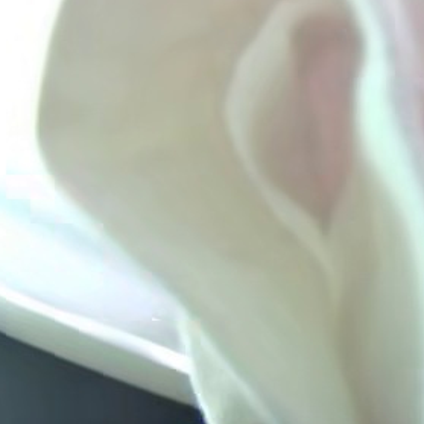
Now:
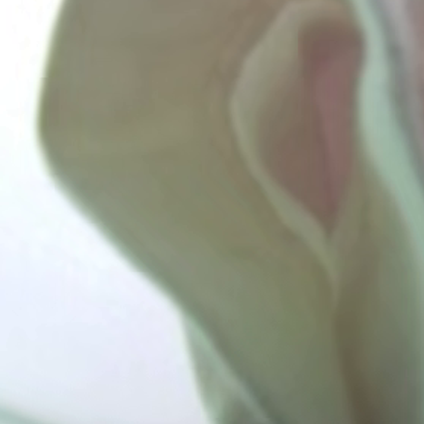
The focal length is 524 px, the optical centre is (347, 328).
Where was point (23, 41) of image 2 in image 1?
out of view
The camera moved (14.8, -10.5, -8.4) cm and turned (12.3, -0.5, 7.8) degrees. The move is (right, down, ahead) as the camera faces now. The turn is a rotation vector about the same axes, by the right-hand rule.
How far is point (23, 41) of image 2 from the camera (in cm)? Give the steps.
Same point in image 1: out of view, so can't triangulate
Depth by eye: about 22.0 cm
